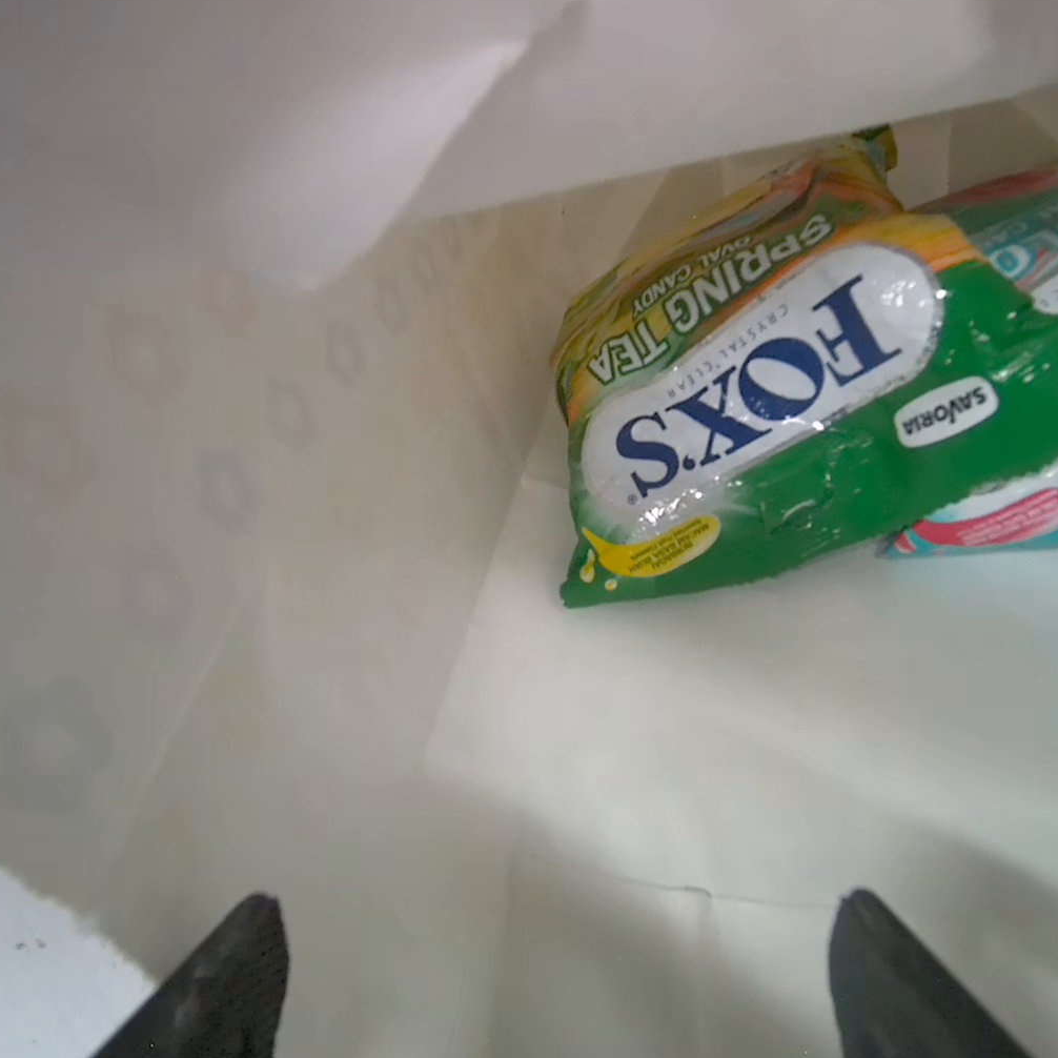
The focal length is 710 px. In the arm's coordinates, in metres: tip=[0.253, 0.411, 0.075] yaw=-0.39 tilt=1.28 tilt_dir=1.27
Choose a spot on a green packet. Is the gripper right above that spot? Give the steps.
Green packet: at (811, 375)
Spot straight below the gripper: (649, 1045)
Error right in the image ≈ 0.059 m
Error up in the image ≈ 0.110 m
Image right, in the arm's axes = (cos(yaw), sin(yaw)) = (cos(-0.39), sin(-0.39)) = (0.925, -0.380)
Image up, in the arm's axes = (-sin(yaw), cos(yaw)) = (0.380, 0.925)
Move = error right × image right + error up × image up = 0.059 × (0.925, -0.380) + 0.110 × (0.380, 0.925) = (0.096, 0.079) m
New position = tip + move = (0.253, 0.411) + (0.096, 0.079) = (0.349, 0.490) m
Length of the move = √(0.096² + 0.079²) = 0.124 m
Lined up (within 0.02 m)? 0.124 ≥ 0.02, so no
